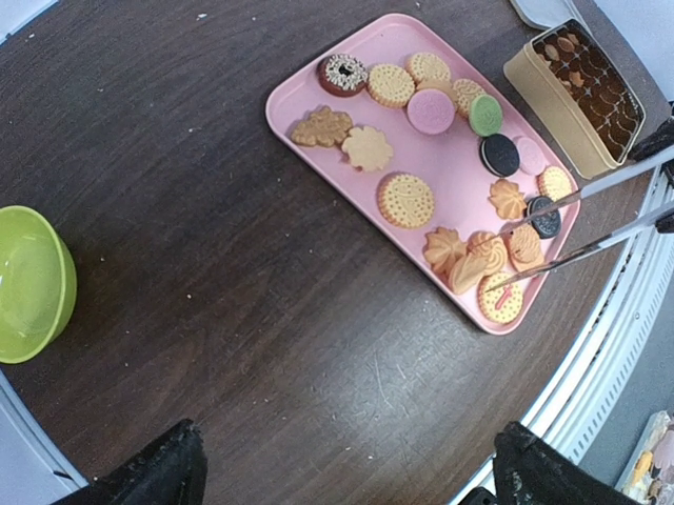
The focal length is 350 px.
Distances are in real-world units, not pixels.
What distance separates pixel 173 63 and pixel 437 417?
407mm

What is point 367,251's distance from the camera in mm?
291

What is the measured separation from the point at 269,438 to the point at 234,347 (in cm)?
7.8

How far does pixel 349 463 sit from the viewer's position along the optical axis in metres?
0.265

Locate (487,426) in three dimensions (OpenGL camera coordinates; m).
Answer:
(0.136, -0.157, -0.298)

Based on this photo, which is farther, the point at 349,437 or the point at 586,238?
the point at 586,238

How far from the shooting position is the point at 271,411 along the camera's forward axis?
0.257m

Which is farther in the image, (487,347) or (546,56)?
(546,56)

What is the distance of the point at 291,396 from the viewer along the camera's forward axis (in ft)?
0.860

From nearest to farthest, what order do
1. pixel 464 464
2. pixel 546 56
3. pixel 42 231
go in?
pixel 42 231
pixel 464 464
pixel 546 56

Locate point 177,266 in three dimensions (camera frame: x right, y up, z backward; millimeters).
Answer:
(-131, -3, -254)

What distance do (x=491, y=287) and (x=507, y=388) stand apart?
10.4 centimetres

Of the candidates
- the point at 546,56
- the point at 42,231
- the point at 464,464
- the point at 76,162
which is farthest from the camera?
the point at 546,56

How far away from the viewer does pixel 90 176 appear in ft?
0.797

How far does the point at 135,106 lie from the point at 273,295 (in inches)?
8.35

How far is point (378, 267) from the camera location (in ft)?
0.959

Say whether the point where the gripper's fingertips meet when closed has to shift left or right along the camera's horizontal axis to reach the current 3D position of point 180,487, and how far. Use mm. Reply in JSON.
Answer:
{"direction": "left", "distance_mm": 47}

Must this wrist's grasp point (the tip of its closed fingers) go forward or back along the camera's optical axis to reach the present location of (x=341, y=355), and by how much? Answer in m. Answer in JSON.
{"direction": "forward", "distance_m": 0.183}

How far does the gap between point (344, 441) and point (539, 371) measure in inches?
8.34

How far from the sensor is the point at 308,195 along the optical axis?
0.938 feet

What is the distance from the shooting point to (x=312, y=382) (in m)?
0.267

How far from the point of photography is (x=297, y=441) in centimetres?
25.8

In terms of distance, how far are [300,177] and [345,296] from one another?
0.343 feet

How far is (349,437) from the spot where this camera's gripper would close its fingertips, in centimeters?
19.7

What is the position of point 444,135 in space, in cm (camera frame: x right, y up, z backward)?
(9.7, 12.5, -32.2)

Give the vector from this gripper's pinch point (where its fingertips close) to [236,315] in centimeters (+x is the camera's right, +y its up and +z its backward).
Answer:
(-8.5, 1.3, -16.8)

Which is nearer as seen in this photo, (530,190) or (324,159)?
(324,159)
